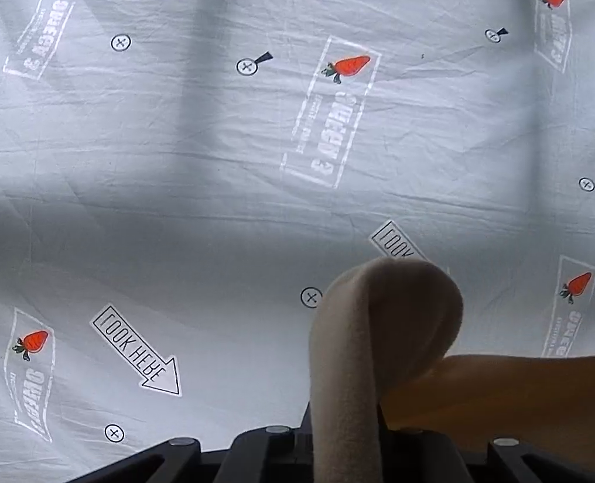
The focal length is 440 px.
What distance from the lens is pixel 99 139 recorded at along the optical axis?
1.865 feet

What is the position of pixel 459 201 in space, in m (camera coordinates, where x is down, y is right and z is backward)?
(-0.065, 0.240, -0.623)

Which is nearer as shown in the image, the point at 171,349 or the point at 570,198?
the point at 171,349

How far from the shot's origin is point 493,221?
62.6cm

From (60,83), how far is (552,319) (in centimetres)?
85.5

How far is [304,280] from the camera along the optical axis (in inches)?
23.21

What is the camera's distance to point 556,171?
25.53 inches

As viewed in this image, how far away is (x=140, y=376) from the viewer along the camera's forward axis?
22.15 inches

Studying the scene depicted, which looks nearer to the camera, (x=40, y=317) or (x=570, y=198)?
(x=40, y=317)

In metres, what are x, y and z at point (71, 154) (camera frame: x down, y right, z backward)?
(-0.135, -0.327, -0.564)

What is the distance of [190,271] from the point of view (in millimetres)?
574

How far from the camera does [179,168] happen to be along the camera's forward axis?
578 mm

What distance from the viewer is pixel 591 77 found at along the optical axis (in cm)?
66.5

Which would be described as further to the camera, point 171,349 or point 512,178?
point 512,178

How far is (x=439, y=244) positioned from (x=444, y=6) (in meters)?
0.41

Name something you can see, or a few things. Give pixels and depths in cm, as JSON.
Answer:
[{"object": "tan garment", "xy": [550, 409], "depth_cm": 15.4}, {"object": "pale grey printed sheet", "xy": [286, 146], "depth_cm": 59.4}]

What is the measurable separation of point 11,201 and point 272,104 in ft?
1.35

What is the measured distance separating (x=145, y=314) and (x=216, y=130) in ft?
0.88
